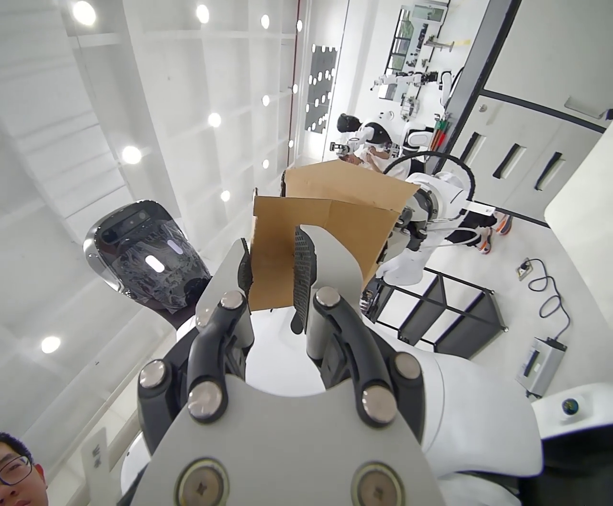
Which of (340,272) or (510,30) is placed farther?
(510,30)

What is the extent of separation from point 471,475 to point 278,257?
1.554 ft

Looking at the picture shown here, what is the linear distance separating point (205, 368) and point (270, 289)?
7.6cm

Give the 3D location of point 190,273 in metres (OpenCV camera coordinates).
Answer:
(-0.209, 0.053, 0.460)

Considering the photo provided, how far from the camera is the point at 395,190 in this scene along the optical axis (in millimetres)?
166

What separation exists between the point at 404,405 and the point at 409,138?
2.582m

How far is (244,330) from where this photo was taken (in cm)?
8.7

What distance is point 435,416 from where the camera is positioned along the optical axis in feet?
1.109

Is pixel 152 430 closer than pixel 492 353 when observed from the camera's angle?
Yes

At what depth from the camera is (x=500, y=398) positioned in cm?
36.2

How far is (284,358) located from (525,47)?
3.368 feet

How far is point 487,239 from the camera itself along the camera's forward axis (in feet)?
6.947

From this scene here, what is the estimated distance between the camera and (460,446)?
31.7 centimetres

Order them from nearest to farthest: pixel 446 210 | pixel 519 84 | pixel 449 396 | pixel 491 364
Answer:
pixel 446 210 < pixel 449 396 < pixel 519 84 < pixel 491 364

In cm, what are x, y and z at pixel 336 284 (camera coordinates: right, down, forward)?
(1.6, 1.6, 9.3)

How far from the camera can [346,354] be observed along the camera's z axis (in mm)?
73

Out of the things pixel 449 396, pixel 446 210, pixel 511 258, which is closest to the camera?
pixel 446 210

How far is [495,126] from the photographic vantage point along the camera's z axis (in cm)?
71.6

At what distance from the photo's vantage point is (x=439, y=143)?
3.119 ft

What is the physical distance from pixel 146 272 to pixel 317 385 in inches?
13.62

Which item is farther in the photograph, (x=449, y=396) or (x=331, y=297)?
(x=449, y=396)

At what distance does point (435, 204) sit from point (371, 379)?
29.6cm

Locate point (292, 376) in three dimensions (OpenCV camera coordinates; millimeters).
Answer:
(-5, 184, 325)
